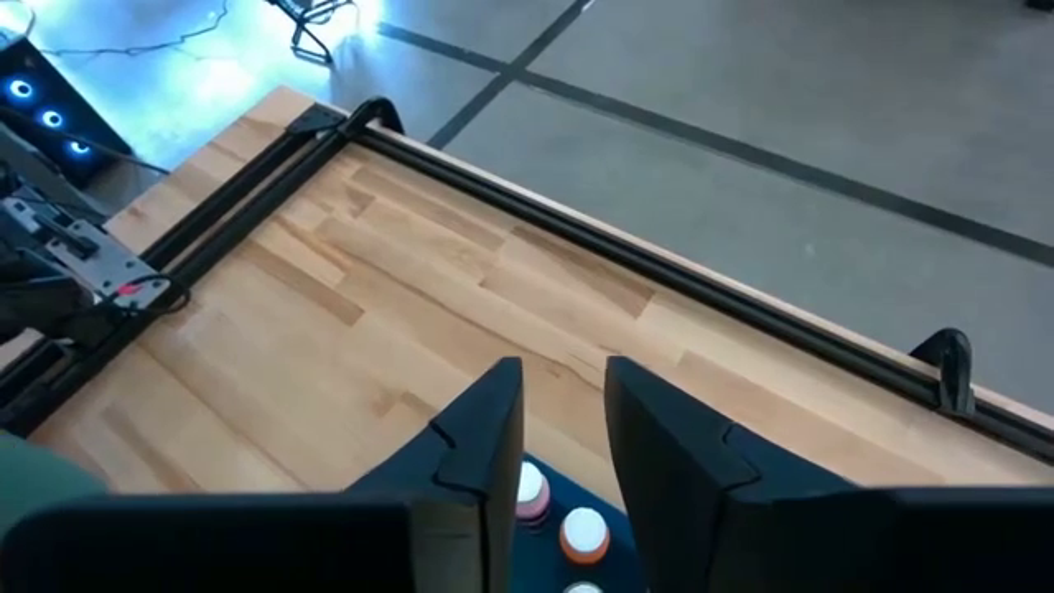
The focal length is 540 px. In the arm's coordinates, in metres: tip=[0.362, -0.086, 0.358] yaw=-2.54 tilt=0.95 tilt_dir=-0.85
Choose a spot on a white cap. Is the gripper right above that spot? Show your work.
White cap: at (583, 527)
Where the gripper would land: (615, 569)
Gap right in the picture ~ -0.018 m
Gap up in the picture ~ 0.018 m
Picture right, in the arm's axes = (cos(yaw), sin(yaw)) = (cos(-2.54), sin(-2.54)) = (-0.824, -0.566)
Picture up, in the arm's axes = (-sin(yaw), cos(yaw)) = (0.566, -0.824)
Move = gap right * picture right + gap up * picture up = -0.018 * (-0.824, -0.566) + 0.018 * (0.566, -0.824) = (0.025, -0.005) m
Goal = tip + move = (0.362, -0.086) + (0.025, -0.005) = (0.387, -0.091) m
Distance to move = sqrt(0.025**2 + (-0.005)**2) = 0.025 m
Lined up (within 0.02 m)? 0.025 >= 0.02, so no
